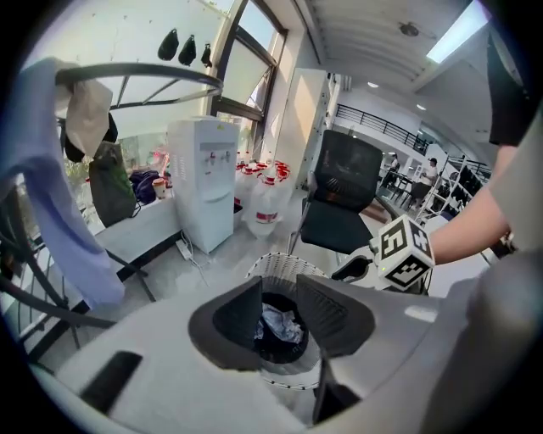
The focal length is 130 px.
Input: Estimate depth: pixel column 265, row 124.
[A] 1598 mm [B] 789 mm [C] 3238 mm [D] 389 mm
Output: A
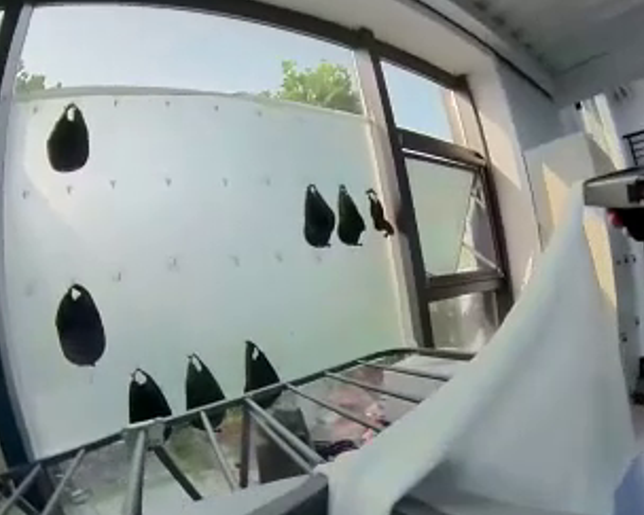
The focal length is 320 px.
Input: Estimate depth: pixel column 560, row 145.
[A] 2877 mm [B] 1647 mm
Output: B
